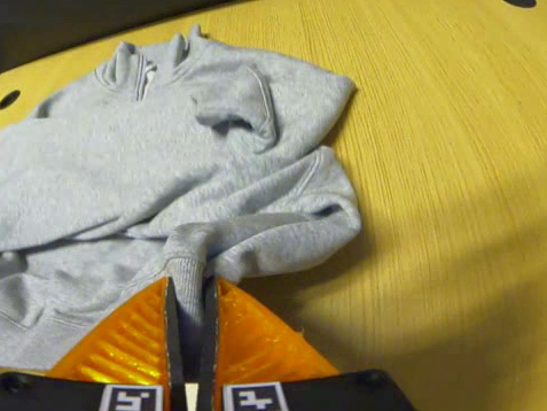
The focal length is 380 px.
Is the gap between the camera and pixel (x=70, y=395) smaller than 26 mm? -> No
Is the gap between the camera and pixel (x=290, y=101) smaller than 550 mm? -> Yes
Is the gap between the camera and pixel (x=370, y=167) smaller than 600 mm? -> Yes
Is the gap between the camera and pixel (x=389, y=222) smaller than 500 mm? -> Yes
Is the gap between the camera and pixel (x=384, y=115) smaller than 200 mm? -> No
